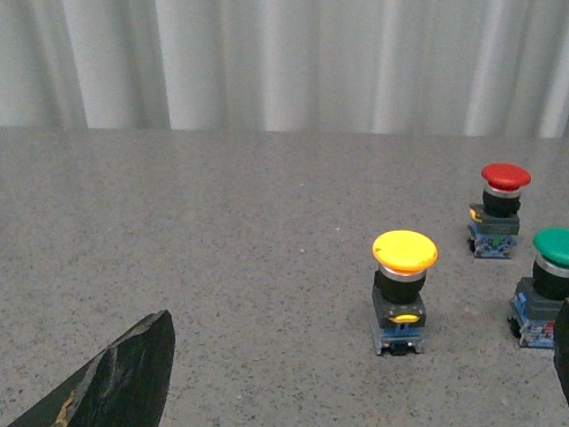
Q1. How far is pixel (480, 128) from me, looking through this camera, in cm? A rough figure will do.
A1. About 67 centimetres from the camera.

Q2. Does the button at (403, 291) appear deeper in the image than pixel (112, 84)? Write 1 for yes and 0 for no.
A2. 0

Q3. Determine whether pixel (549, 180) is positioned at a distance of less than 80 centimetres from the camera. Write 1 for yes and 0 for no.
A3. 1

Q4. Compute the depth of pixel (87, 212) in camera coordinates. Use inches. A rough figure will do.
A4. Around 19 inches.

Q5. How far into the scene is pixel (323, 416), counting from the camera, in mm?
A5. Maybe 254 millimetres.

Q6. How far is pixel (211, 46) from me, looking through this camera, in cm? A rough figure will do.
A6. I'd estimate 67 centimetres.

